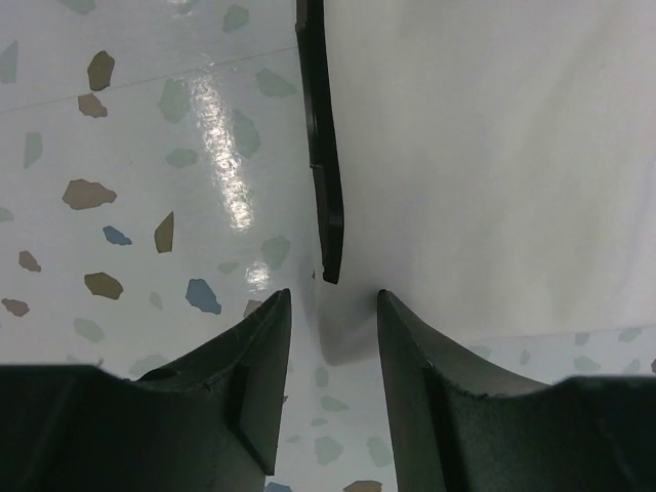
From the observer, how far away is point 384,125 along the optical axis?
5.86 inches

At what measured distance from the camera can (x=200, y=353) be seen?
0.291 ft

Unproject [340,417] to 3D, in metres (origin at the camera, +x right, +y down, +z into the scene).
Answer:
(0.002, 0.081, 0.197)

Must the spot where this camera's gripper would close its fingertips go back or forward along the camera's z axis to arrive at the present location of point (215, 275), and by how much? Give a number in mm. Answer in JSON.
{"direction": "forward", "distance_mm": 19}

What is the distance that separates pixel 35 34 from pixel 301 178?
10.2 centimetres

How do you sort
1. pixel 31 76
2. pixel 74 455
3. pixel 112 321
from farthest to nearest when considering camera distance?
pixel 112 321 > pixel 31 76 > pixel 74 455

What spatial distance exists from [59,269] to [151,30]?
103mm

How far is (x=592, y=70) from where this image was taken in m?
0.139

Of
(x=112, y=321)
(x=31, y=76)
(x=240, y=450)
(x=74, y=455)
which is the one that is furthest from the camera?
(x=112, y=321)

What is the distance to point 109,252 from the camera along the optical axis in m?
0.165

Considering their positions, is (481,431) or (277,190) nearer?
(481,431)

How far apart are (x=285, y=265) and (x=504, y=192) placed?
9.2cm

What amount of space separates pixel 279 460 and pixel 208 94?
177mm

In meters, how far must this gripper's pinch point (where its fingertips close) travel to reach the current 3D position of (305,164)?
0.052

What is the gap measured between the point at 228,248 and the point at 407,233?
73mm

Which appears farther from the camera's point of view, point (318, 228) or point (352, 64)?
point (318, 228)

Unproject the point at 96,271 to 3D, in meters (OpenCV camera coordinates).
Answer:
(-0.100, 0.008, 0.168)

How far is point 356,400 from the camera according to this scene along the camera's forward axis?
0.634 ft

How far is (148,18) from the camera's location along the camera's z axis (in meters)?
0.133

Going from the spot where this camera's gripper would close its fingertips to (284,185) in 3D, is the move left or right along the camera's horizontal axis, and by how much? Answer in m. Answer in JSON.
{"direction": "left", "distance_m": 0.018}

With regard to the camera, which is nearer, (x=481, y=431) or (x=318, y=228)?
(x=481, y=431)

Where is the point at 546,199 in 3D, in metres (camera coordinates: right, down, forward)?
(0.083, -0.021, 0.159)

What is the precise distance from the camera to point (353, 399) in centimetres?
19.3

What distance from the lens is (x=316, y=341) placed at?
0.593 ft

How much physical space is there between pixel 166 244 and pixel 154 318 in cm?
3.6

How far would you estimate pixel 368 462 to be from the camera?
0.683 ft

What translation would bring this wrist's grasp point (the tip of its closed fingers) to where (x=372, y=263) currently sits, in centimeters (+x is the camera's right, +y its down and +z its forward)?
(1.7, -1.3, 2.0)
